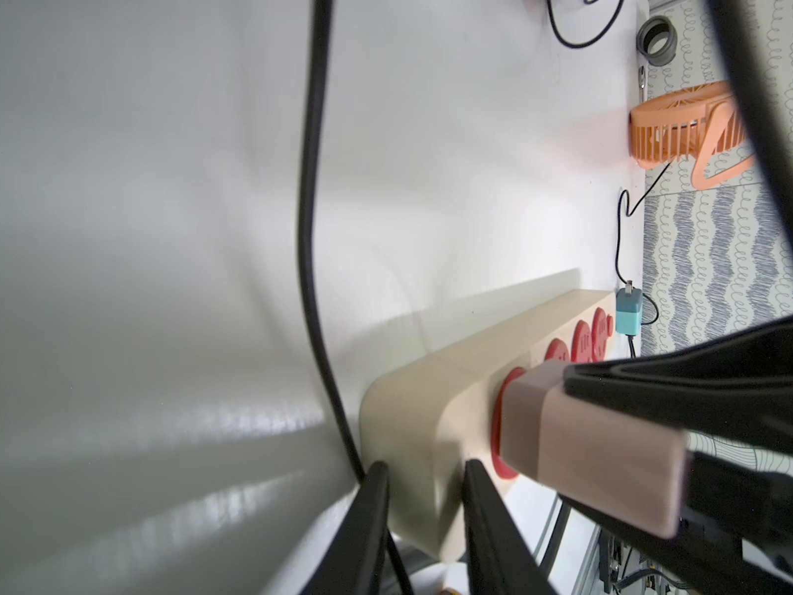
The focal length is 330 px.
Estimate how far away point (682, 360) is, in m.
0.10
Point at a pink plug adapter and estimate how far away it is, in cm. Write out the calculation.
Position in the image: (613, 459)
Opposite edges: (571, 497), (614, 411)
Apparent span = √((614 − 571)² + (497 − 411)²) = 96 px
Real span ≈ 2.5 cm
Distance = focal length × real span ÷ apparent span = 330 × 2.5 ÷ 96 = 8.6 cm
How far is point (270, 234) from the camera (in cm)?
7.3
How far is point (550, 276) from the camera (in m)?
0.22
